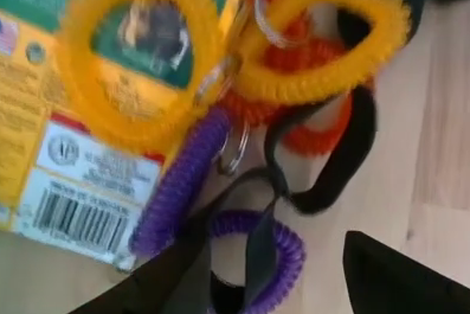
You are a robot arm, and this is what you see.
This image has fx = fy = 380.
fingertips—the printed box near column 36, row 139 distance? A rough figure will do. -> Around 3 inches, I'd say.
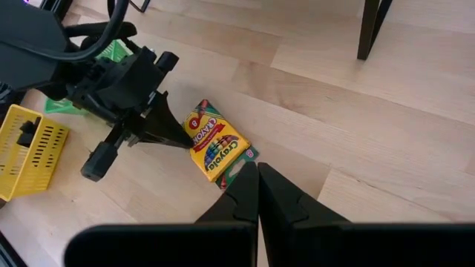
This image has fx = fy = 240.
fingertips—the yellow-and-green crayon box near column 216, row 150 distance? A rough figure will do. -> Around 8 inches, I'd say.
